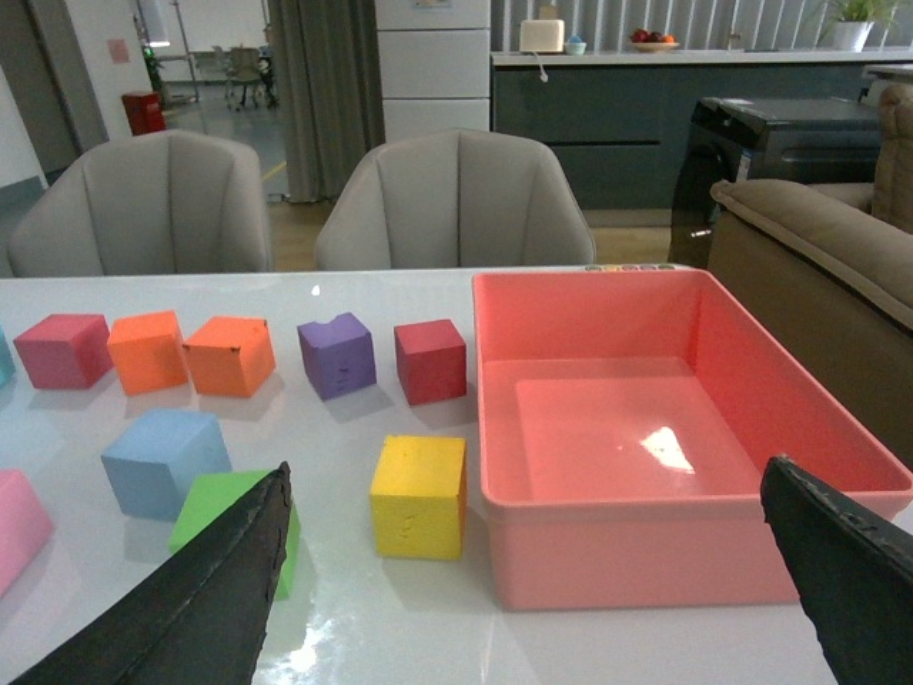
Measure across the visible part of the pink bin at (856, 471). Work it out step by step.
Actual span ≈ 28.9 cm
Opposite edges: (480, 441), (865, 432)
Apparent span = √((865 − 480)² + (441 − 432)²) = 385 px
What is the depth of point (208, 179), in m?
1.01
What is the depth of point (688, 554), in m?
0.33
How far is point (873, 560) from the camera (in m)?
0.07
